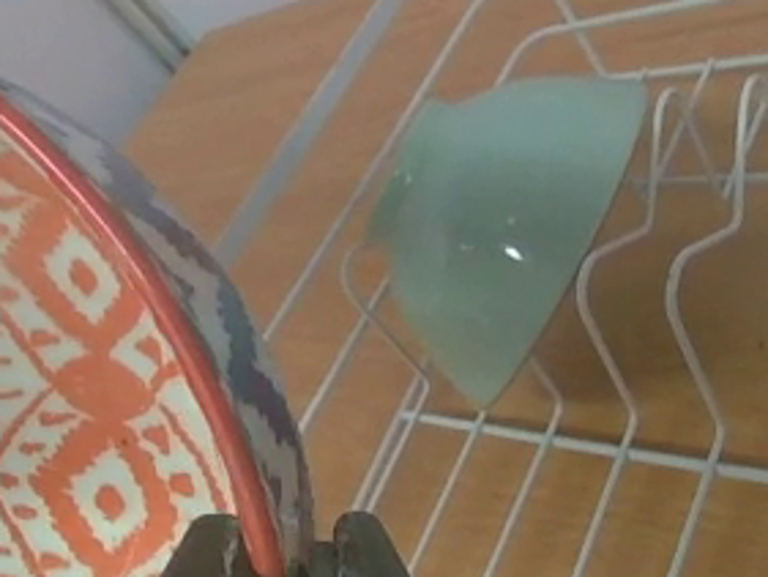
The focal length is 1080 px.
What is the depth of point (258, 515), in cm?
8.4
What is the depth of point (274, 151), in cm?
68.9
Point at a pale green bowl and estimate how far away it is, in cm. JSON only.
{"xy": [506, 231], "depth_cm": 31.2}
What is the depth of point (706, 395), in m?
0.328
